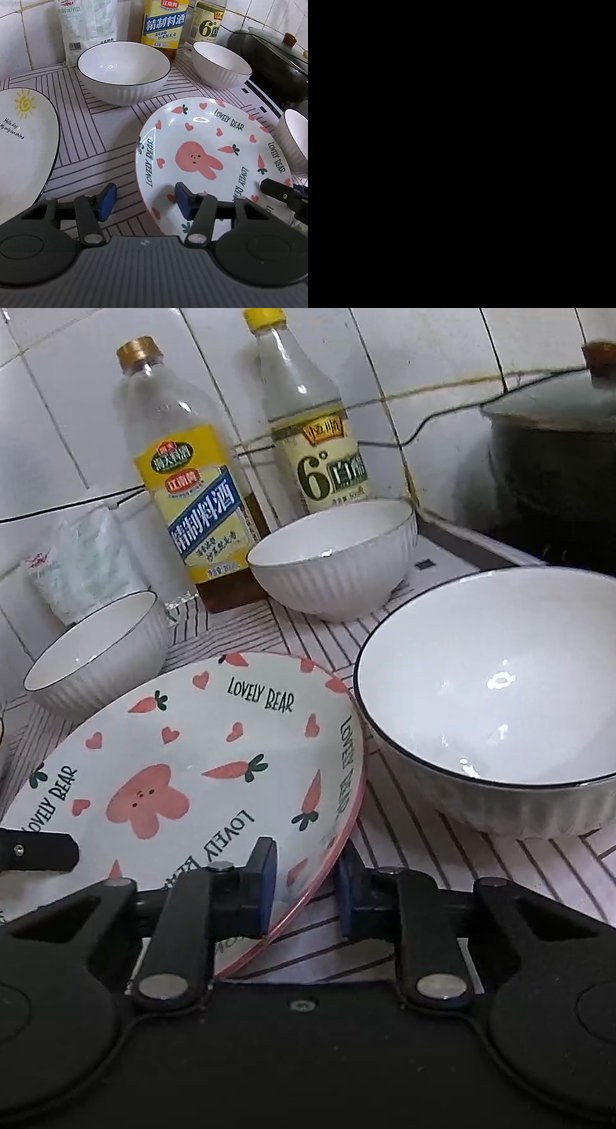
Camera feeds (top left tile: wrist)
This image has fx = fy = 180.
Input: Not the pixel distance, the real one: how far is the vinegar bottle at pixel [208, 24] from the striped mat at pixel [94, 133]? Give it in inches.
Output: 12.2 in
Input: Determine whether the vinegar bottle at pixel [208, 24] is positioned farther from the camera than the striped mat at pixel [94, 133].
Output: yes
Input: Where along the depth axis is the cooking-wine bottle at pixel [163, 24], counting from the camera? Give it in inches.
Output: 9.9 in
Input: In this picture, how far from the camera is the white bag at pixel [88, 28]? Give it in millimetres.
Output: 216 mm
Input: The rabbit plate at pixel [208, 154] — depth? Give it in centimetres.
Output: 21.2 cm
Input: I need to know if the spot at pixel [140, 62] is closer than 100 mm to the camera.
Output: no
